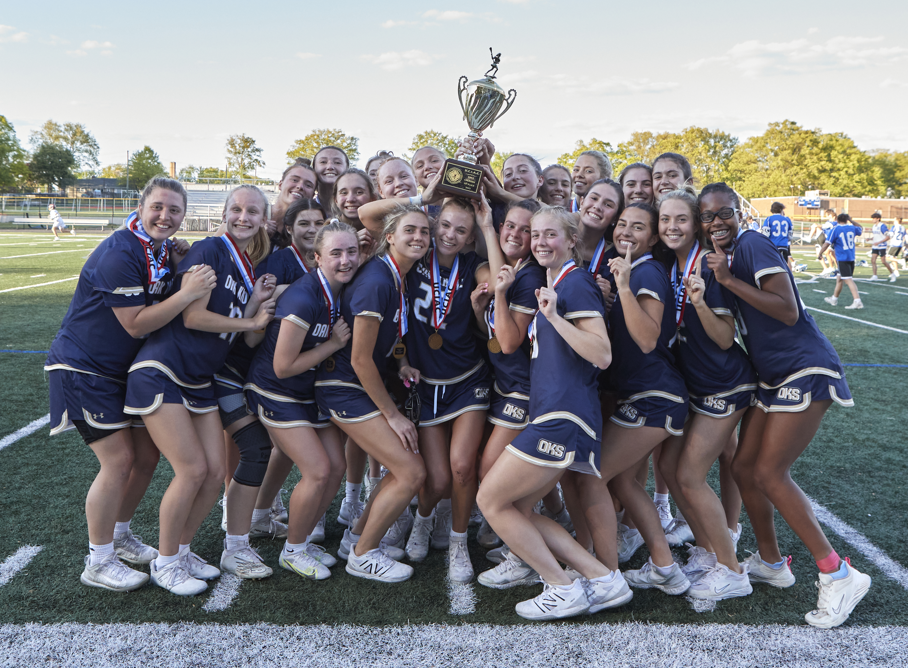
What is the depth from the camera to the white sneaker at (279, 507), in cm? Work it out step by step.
Edge pixels: (278, 490), (285, 524)
Actual span across the line of sight ≈ 22.7 cm
Span in pixels = √((285 - 278)² + (524 - 490)²) = 35 px
Focal length ≈ 630 px
Depth = focal length · actual span / span in pixels = 630 · 22.7 / 35 = 408.6 cm
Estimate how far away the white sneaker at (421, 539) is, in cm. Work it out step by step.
Edge pixels: (425, 518), (413, 561)
Actual span across the line of sight ≈ 26.2 cm
Span in pixels = √((425 - 413)² + (561 - 518)²) = 45 px
Depth = focal length · actual span / span in pixels = 630 · 26.2 / 45 = 366.8 cm
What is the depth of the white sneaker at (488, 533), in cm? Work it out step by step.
Edge pixels: (481, 522), (500, 546)
Actual span across the line of sight ≈ 18.5 cm
Span in pixels = √((500 - 481)² + (546 - 522)²) = 31 px
Depth = focal length · actual span / span in pixels = 630 · 18.5 / 31 = 376.0 cm
